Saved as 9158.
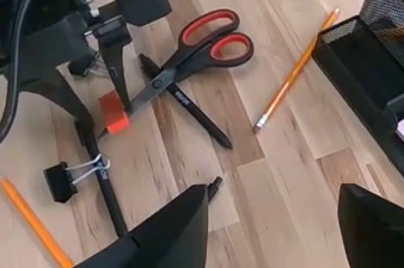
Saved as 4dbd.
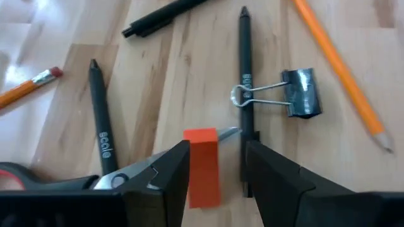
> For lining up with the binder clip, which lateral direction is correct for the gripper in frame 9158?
left
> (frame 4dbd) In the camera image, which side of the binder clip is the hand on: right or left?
left
